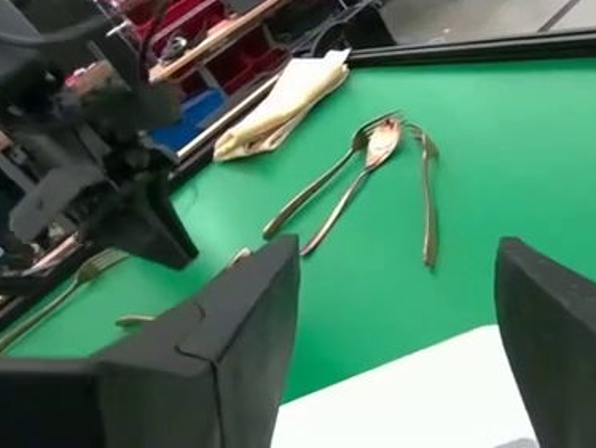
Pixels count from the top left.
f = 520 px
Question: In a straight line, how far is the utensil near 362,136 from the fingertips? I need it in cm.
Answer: Approximately 40.1 cm.

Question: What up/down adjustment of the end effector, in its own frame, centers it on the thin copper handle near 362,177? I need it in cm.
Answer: Down: 11.8 cm.

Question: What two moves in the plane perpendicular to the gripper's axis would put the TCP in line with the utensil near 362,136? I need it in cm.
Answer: Right: 0.3 cm, then down: 9.7 cm.

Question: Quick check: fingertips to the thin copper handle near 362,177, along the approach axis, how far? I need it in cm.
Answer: Approximately 33.3 cm.

